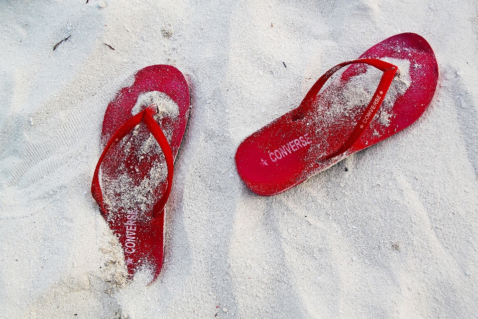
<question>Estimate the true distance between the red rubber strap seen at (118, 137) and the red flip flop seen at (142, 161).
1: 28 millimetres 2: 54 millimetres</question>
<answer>2</answer>
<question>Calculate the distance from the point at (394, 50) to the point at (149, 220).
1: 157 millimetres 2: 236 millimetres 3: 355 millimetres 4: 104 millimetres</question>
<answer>3</answer>
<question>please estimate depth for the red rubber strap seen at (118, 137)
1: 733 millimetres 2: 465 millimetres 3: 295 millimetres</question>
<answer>2</answer>
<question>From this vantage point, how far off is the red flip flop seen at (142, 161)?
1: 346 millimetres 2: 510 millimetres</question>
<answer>2</answer>
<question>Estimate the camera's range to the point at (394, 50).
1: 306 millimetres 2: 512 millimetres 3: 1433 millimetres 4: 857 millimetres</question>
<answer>2</answer>
